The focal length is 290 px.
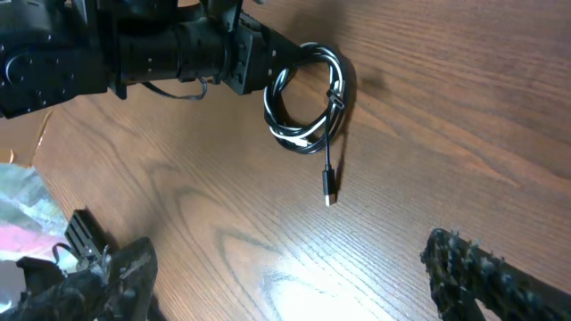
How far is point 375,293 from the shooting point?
0.949 ft

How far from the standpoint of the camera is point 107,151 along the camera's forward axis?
60.4cm

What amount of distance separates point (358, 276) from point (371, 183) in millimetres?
99

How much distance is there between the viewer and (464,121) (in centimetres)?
27.4

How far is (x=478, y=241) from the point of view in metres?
0.25

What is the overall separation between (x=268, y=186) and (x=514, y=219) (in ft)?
0.84

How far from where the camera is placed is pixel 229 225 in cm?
40.1

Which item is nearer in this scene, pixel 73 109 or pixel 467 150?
pixel 467 150

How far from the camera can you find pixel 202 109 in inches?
18.50

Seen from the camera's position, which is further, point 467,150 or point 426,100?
point 426,100

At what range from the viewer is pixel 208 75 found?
0.934ft

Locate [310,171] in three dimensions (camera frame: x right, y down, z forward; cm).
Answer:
(3.3, 1.5, 35.0)

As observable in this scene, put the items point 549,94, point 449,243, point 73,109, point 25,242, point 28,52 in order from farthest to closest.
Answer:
point 25,242
point 73,109
point 549,94
point 28,52
point 449,243

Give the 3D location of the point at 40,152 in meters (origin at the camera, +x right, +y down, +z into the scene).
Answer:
(-0.666, -0.017, 0.787)

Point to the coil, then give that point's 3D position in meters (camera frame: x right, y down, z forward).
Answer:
(307,98), at (0.031, -0.077, 0.370)

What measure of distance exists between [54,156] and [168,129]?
449 mm

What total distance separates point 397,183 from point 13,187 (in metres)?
1.03

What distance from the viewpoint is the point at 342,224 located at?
0.32m
